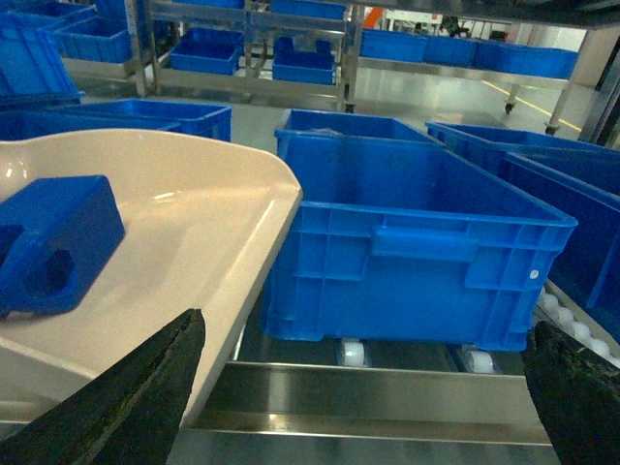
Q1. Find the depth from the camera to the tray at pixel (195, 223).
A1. Estimated at 0.299 metres.

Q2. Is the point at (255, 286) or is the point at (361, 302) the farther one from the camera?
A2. The point at (361, 302) is further.

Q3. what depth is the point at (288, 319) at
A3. About 0.431 metres from the camera.

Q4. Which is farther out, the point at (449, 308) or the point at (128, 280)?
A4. The point at (449, 308).

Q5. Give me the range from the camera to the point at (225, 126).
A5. Approximately 1.045 metres.

